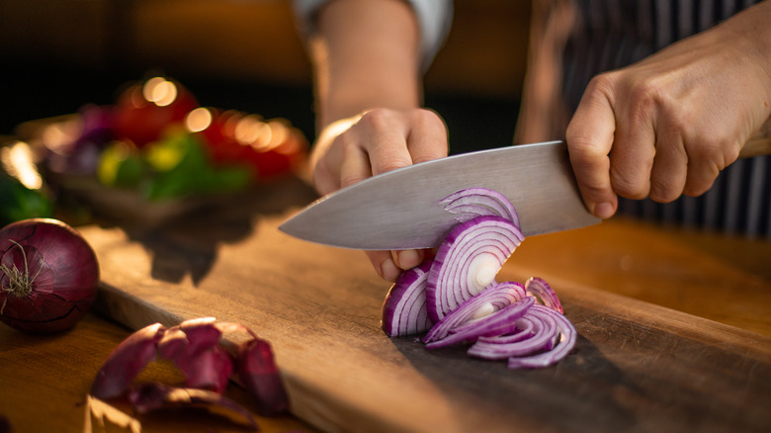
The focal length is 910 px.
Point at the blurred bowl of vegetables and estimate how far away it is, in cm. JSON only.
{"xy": [161, 153], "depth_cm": 78.1}
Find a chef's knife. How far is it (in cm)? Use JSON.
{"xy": [436, 180], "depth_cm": 53.8}
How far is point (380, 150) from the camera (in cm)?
53.7
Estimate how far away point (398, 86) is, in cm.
67.7
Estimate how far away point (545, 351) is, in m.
0.502
